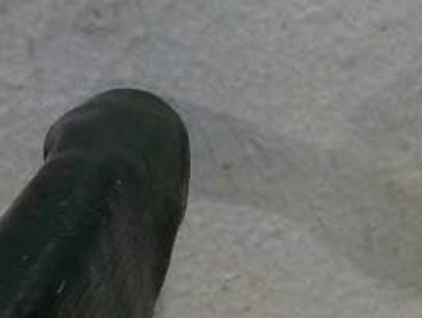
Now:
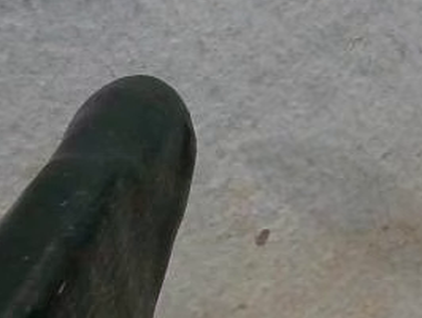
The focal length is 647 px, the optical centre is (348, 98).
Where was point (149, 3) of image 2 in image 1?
out of view
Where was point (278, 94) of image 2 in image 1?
out of view
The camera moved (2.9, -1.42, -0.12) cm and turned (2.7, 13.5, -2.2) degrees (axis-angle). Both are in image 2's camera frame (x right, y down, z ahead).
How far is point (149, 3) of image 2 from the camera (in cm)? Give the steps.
Same point in image 1: out of view, so can't triangulate
Depth by eye ~ 11.0 cm
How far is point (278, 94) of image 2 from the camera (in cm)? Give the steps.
Same point in image 1: out of view, so can't triangulate
Depth by eye ~ 13.3 cm
